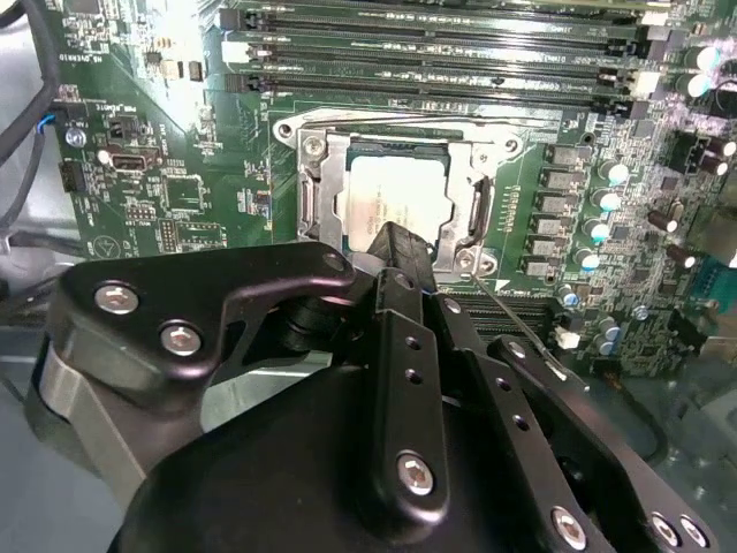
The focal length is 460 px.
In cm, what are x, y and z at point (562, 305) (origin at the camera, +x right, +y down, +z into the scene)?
(9.6, 1.6, 22.3)

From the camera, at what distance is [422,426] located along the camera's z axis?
0.07 meters

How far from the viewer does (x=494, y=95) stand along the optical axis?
0.598 ft

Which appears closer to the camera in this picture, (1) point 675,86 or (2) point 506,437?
(2) point 506,437

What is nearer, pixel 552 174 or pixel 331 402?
pixel 331 402

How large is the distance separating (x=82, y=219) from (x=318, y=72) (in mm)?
129

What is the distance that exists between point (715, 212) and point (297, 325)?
0.20 meters

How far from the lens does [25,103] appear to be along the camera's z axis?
0.20 m

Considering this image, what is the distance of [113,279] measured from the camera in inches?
2.90

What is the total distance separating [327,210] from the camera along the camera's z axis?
0.654 feet

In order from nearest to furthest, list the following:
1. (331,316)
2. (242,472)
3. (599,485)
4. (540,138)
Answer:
(242,472), (599,485), (331,316), (540,138)

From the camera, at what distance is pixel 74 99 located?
0.606 ft

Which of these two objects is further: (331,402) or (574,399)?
(574,399)

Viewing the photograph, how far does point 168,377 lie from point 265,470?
0.063ft

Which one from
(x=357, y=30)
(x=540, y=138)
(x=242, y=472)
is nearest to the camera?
(x=242, y=472)

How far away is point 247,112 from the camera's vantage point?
18.7 cm

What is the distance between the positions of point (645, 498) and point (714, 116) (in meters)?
0.17

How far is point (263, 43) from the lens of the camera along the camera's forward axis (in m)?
0.17

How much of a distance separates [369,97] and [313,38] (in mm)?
30

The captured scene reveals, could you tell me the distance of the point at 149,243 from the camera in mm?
214

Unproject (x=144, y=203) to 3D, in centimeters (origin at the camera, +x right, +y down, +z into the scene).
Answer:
(-10.1, -3.2, 20.5)

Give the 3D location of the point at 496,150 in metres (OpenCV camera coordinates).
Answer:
(0.055, -0.052, 0.192)

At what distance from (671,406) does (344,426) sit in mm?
212
